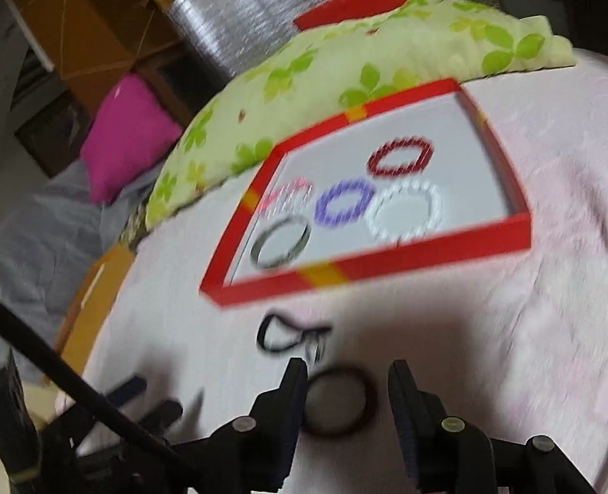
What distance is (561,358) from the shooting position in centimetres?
10.0

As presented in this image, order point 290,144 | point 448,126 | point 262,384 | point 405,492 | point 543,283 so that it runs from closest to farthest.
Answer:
1. point 405,492
2. point 543,283
3. point 262,384
4. point 448,126
5. point 290,144

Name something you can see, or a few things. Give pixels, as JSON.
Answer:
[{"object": "dark red ring", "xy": [339, 406]}]

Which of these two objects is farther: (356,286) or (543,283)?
(356,286)

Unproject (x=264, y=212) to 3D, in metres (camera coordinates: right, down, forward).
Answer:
(-0.046, -0.041, 0.352)

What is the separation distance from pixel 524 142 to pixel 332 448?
28.9 cm

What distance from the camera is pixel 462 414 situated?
113 millimetres

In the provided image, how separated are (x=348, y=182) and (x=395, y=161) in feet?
0.165

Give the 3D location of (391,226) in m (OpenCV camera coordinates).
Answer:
(0.064, -0.016, 0.220)

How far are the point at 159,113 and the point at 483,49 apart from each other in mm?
872

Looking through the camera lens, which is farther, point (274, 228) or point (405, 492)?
point (274, 228)

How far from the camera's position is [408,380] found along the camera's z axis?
0.296ft

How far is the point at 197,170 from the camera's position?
1.837 feet

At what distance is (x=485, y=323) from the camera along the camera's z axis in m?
0.137

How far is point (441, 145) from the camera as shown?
25.9cm

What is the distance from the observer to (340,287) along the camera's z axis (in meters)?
0.213

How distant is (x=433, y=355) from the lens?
143mm

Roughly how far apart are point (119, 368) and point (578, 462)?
485mm
